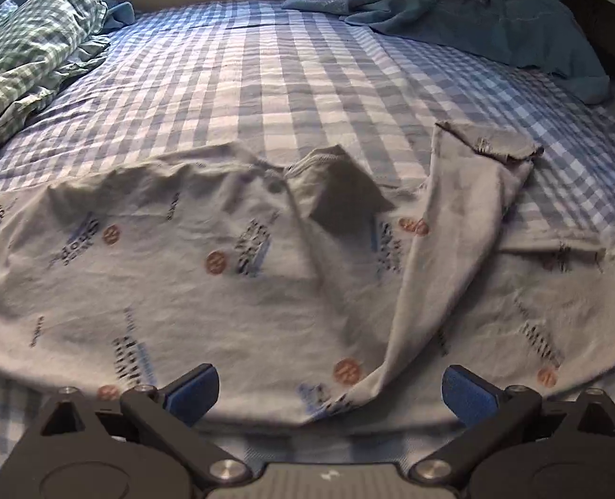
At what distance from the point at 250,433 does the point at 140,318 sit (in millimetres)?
108

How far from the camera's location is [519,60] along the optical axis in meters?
0.70

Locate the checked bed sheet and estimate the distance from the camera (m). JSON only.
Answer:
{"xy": [280, 73], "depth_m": 0.475}

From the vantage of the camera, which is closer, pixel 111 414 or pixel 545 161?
pixel 111 414

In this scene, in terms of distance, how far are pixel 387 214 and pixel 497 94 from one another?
0.44 meters

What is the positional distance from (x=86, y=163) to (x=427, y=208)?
0.36 meters

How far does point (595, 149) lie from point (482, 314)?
50.5 cm

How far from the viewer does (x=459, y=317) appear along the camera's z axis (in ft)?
0.76

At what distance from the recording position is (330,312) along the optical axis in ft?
0.76

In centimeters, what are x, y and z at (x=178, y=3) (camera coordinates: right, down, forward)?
(-40.8, -77.1, 84.0)

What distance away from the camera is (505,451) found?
5.5 cm

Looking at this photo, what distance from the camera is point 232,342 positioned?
0.21 m

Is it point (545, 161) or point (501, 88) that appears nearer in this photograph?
point (545, 161)

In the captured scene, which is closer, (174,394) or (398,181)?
(174,394)

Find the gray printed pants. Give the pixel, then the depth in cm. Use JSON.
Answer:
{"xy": [162, 262], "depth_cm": 24.7}

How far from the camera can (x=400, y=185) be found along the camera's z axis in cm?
32.4

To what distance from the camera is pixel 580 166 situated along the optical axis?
36.4 cm

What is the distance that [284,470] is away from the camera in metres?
0.06

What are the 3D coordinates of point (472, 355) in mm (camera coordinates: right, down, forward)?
(112, 71, 213)
